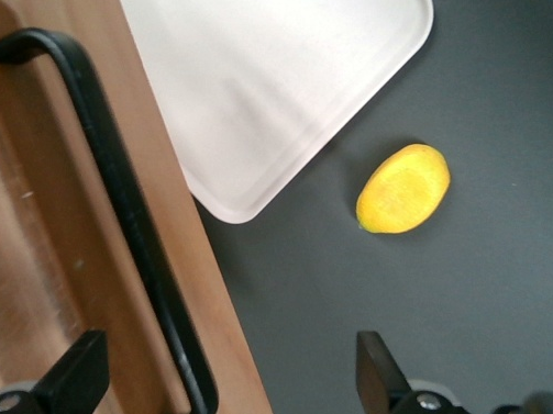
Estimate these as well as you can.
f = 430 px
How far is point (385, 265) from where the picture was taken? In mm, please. I'd estimate 399 mm.
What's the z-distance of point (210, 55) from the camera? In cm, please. Roughly 38.7 cm.
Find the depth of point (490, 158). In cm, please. Approximately 35.0 cm.
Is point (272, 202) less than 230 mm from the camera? No
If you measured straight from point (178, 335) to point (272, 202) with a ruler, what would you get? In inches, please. I get 10.3 in.
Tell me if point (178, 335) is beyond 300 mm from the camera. No
